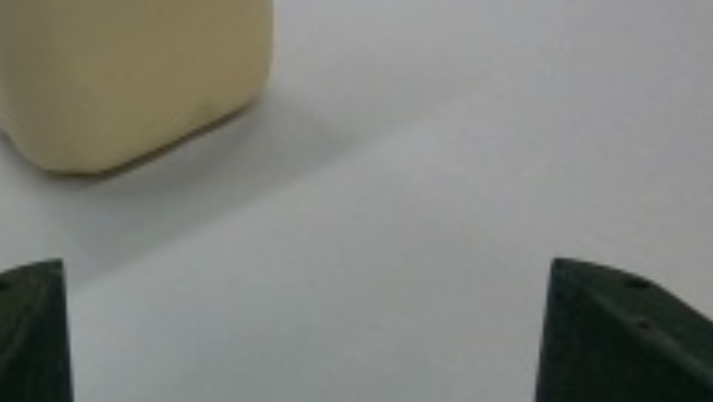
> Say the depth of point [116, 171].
23.0 cm
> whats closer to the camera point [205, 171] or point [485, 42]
point [205, 171]
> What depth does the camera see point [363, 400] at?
17.6 cm
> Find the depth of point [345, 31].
29.5 cm
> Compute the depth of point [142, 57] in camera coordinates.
20.3 cm
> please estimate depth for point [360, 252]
21.1 cm
